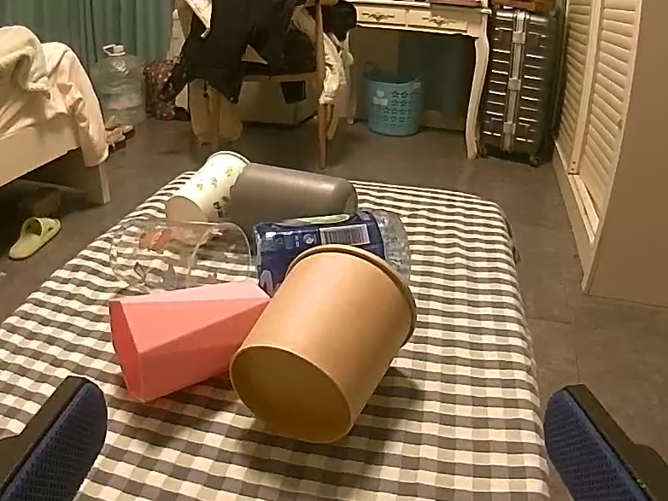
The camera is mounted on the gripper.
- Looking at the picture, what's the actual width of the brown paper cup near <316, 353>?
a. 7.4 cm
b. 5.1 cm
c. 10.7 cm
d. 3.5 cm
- a
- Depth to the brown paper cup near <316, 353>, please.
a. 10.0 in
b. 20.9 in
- a
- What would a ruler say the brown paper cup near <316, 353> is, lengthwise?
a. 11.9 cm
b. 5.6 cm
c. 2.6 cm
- a
